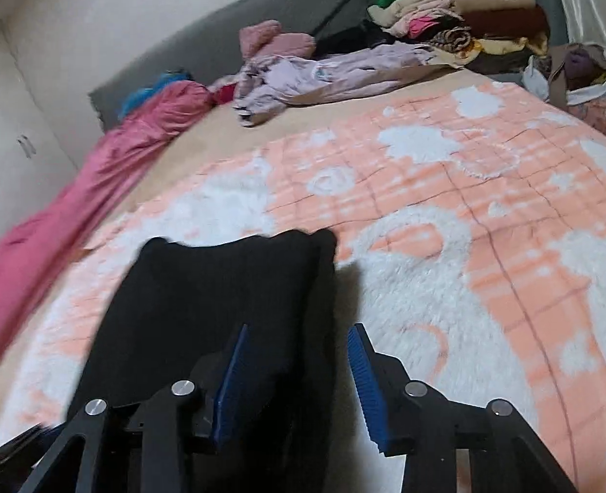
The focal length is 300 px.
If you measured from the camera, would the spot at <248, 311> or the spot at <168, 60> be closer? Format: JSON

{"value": "spot at <248, 311>"}

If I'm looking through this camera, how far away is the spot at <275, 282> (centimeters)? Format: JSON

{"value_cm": 19.5}

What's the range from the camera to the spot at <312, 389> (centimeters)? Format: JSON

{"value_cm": 14.3}

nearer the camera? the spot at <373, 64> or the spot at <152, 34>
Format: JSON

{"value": "spot at <373, 64>"}

